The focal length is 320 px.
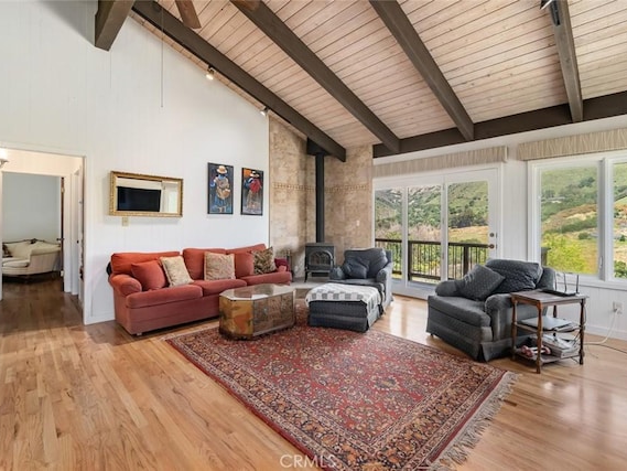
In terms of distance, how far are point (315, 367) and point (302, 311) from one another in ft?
5.61

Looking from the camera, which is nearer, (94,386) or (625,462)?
(625,462)

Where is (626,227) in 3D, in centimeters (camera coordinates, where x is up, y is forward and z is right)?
(9, 335, 344)

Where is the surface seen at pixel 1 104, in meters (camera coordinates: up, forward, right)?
(1.39, 3.49, -3.30)

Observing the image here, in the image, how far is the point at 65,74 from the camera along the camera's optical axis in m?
3.87

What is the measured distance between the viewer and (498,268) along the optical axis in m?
3.27

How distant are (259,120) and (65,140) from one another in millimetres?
2826

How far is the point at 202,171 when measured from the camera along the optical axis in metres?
5.01

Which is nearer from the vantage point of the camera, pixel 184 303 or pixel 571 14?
pixel 571 14

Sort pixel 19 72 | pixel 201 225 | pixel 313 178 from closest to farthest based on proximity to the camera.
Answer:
pixel 19 72
pixel 201 225
pixel 313 178

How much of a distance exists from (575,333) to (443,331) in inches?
64.7

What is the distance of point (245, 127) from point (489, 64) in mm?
3736

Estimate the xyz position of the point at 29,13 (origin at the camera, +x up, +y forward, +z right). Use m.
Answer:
(2.46, 3.64, -3.15)

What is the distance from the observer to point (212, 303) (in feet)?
13.4

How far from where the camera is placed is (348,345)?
3139 millimetres

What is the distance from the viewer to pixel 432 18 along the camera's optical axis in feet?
10.1

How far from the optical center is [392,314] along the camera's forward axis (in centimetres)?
426

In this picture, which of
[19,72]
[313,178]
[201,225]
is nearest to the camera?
[19,72]

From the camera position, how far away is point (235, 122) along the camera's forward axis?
5.36 metres

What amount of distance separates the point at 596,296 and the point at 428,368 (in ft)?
7.99

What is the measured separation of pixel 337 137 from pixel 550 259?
3.82 meters

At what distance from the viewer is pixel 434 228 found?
5041 millimetres
